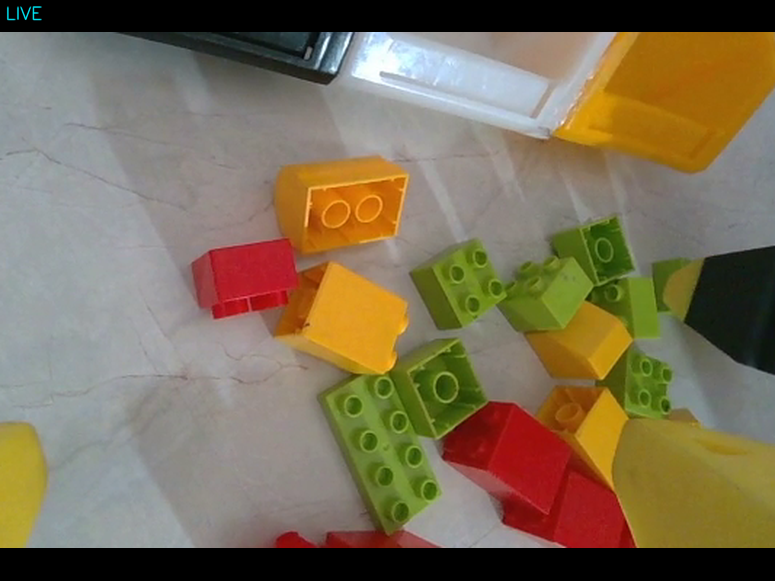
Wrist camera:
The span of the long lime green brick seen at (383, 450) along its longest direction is 62 millimeters.
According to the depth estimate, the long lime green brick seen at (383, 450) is 238 millimeters from the camera.
